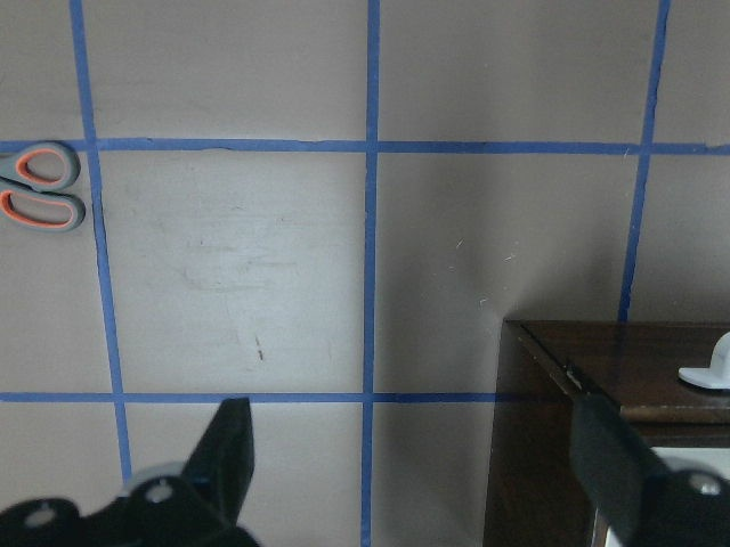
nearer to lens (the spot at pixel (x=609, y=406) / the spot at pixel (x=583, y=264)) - The spot at pixel (x=609, y=406).
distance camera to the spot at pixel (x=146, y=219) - 463 mm.
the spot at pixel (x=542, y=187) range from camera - 461 mm.
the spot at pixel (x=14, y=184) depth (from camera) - 449 mm.
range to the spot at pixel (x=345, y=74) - 437 mm.
